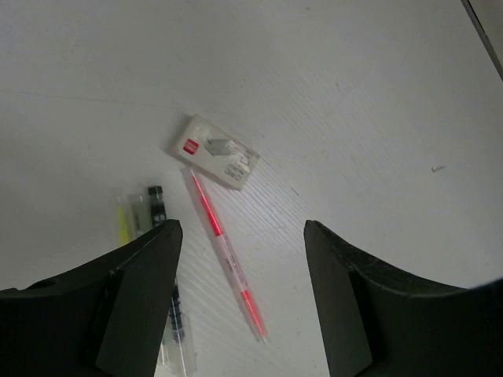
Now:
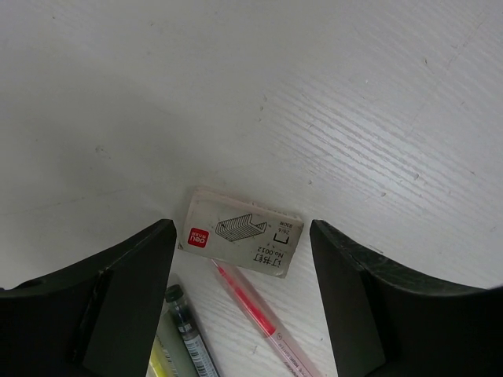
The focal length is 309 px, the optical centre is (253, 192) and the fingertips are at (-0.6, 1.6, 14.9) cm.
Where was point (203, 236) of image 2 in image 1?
[194, 147]
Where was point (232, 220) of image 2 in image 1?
[216, 141]
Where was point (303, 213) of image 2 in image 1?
[258, 151]
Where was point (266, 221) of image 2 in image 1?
[238, 147]
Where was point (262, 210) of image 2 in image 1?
[236, 139]
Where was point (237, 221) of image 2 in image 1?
[220, 142]
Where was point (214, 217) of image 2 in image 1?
[205, 135]
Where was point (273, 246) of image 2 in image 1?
[239, 165]
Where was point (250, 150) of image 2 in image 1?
[232, 102]
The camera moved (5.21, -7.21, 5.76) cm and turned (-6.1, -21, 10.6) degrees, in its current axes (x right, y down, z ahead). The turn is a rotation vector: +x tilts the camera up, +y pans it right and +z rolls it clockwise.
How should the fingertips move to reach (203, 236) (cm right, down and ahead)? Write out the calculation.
Same point in image 1: (194, 147)
Lens distortion: small
Corrected for the turn = (194, 147) rotated by (6.1, 21, -10.6) degrees = (297, 114)
Disparity in y = 114 - 236 = -122 px
Pixels from centre = 114 - 192 = -78 px
Depth = (focal length × move down - pixels from centre × move ahead) / disparity = (309 × (-7.21) - (-78) × 5.76) / (-122) = (-2227.89 - (-449.28)) / (-122) = -1778.61 / (-122) = 14.6 cm
Right of the camera = (x - centre x) × depth / focal length = (203 - 253) × 14.6 / 309 = -2.4 cm
Down from the camera = (y - centre y) × depth / focal length = (236 - 192) × 14.6 / 309 = 2.1 cm
From the fingertips = (right, down, depth) - fingertips = (-2.4, 2.1, 14.6) - (-0.6, 1.6, 14.9) = (-1.8, 0.5, -0.3) cm
Between the fingers? yes
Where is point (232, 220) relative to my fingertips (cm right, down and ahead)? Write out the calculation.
Same point in image 1: (216, 141)
Lens distortion: small
Corrected for the turn = (216, 141) rotated by (6.1, 21, -10.6) degrees = (318, 102)
Disparity in y = 102 - 220 = -118 px
Pixels from centre = 102 - 192 = -90 px
Depth = (focal length × move down - pixels from centre × move ahead) / disparity = (309 × (-7.21) - (-90) × 5.76) / (-118) = (-2227.89 - (-518.4)) / (-118) = -1709.49 / (-118) = 14.5 cm
Right of the camera = (x - centre x) × depth / focal length = (232 - 253) × 14.5 / 309 = -1.0 cm
Down from the camera = (y - centre y) × depth / focal length = (220 - 192) × 14.5 / 309 = 1.3 cm
From the fingertips = (right, down, depth) - fingertips = (-1.0, 1.3, 14.5) - (-0.6, 1.6, 14.9) = (-0.4, -0.3, -0.4) cm
Between the fingers? yes
